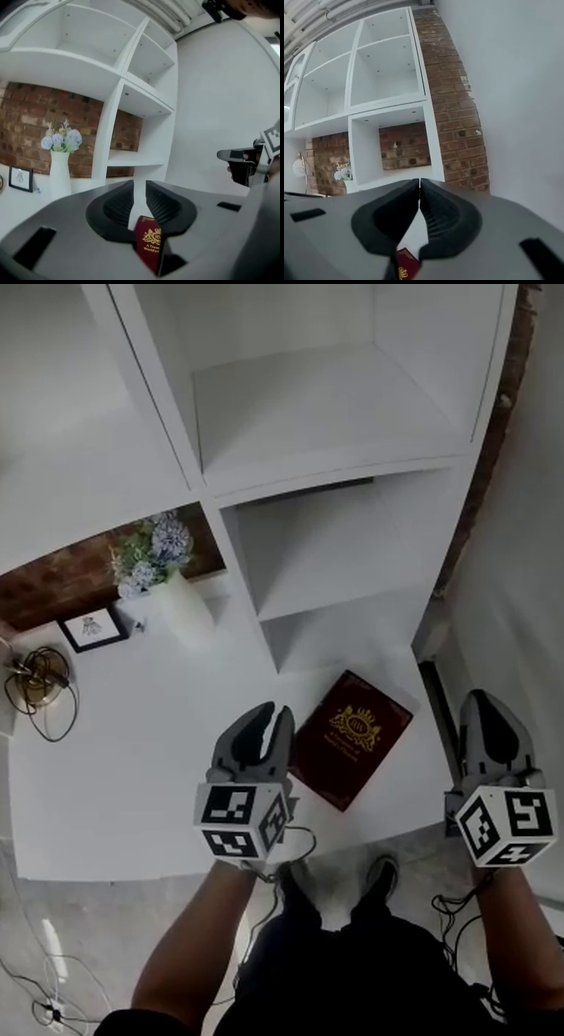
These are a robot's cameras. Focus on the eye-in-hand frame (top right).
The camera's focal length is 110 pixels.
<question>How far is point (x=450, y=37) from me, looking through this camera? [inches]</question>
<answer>About 25.0 inches.</answer>
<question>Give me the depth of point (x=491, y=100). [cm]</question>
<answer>About 45.6 centimetres.</answer>
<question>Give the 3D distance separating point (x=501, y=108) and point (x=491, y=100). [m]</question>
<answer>About 0.079 metres.</answer>
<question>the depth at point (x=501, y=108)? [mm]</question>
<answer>About 404 millimetres.</answer>
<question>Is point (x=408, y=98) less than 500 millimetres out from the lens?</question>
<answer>Yes.</answer>
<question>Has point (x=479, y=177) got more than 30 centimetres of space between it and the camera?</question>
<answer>Yes.</answer>
